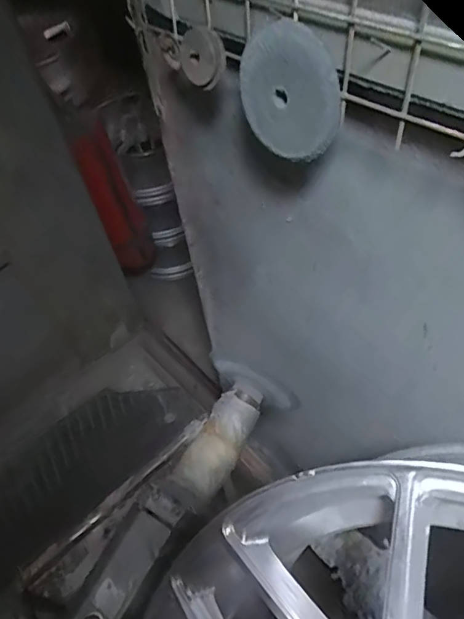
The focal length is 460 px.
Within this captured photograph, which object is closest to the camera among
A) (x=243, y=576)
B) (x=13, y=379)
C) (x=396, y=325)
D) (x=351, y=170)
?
(x=243, y=576)

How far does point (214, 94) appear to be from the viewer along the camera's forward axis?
0.545 metres

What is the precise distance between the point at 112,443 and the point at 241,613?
107.4cm

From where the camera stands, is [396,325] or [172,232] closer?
[396,325]

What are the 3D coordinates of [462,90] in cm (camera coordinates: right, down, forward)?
(15.2, -14.5, 30.4)

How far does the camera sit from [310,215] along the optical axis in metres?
0.574

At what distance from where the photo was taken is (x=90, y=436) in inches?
56.60

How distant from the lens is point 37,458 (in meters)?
1.398

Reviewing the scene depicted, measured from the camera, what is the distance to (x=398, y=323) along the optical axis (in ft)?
1.863

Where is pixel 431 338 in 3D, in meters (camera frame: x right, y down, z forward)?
(0.230, 0.033, 0.532)

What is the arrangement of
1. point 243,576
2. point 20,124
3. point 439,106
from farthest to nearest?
point 20,124
point 243,576
point 439,106

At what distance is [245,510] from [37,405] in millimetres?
1222

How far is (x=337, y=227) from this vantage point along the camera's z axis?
1.824ft

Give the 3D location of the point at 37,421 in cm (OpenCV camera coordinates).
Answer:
(-59.1, 33.9, 139.9)

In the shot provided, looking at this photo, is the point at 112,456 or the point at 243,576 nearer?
the point at 243,576

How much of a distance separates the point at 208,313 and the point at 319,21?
0.647 m

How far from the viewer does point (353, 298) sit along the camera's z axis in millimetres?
612

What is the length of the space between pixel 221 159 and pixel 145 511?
17.50 inches

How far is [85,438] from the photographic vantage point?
1434 mm

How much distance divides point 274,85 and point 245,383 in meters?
0.380

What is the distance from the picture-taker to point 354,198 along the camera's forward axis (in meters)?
0.501

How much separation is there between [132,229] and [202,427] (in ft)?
3.629

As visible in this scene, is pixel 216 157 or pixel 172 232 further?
pixel 172 232
